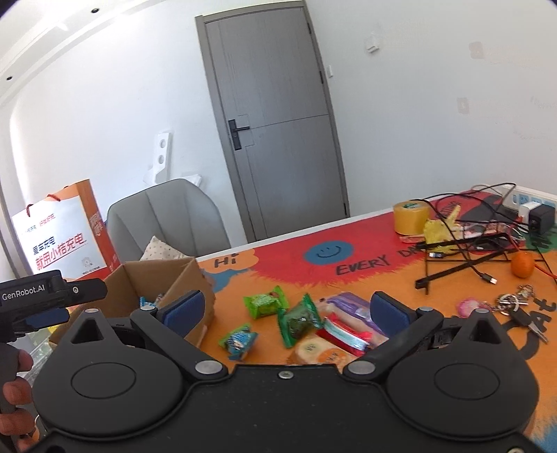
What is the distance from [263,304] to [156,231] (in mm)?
771

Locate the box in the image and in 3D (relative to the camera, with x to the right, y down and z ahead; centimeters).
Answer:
[189,278], at (-12.6, 6.4, 31.8)

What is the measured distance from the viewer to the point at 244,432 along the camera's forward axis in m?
0.037

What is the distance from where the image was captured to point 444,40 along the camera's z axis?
1.827 feet

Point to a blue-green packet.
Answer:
(238, 339)

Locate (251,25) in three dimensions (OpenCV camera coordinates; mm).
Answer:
(-270, -1568, 1532)

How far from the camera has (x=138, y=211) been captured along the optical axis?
0.911m

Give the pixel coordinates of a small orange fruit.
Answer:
(522, 265)

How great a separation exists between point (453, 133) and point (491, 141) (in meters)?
0.178

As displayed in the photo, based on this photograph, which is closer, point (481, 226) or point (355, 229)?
point (481, 226)

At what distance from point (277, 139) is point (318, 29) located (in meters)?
0.958

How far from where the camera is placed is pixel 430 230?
40.9 centimetres

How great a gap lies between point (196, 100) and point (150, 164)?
60.4cm

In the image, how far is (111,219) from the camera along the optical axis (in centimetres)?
82.2

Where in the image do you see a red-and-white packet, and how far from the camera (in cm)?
(346, 332), 26.6 cm

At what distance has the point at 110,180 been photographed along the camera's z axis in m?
1.742

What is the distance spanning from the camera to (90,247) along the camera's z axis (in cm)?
42.3

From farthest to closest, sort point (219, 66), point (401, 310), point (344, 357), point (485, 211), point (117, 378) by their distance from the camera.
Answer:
point (219, 66)
point (485, 211)
point (344, 357)
point (401, 310)
point (117, 378)

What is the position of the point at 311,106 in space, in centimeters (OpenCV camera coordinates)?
(19.0, -94.1, 183.2)

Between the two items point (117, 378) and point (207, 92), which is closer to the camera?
point (117, 378)

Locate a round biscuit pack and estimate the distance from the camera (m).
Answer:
[322,353], 0.244 m

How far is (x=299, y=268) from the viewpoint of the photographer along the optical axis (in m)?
0.463
